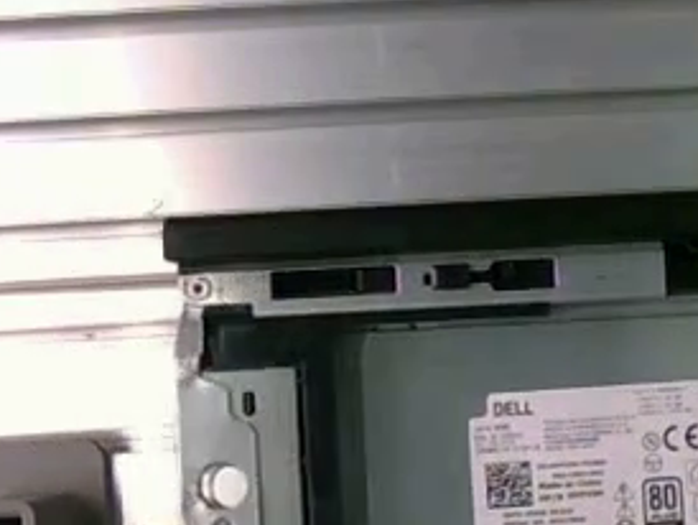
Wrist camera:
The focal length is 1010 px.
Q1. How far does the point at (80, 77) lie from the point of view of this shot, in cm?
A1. approx. 40.7 cm

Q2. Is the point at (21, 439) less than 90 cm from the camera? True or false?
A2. true

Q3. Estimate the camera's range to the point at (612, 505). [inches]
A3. approx. 8.4 in

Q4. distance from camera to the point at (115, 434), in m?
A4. approx. 0.388 m

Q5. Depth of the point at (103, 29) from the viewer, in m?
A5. approx. 0.409 m

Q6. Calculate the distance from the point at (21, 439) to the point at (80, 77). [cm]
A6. approx. 13.8 cm

